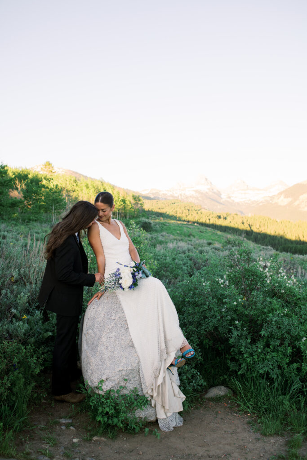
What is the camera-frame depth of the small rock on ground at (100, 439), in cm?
365.6
